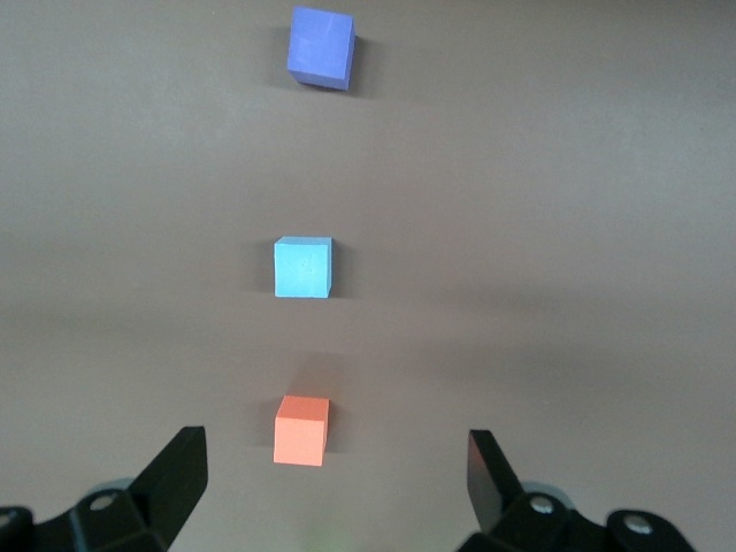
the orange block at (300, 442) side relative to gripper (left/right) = left
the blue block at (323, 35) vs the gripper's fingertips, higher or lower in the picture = higher
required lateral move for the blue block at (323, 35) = left
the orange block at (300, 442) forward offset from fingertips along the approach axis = 14.5 inches
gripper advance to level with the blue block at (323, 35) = 12.3 inches
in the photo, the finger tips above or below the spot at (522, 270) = below
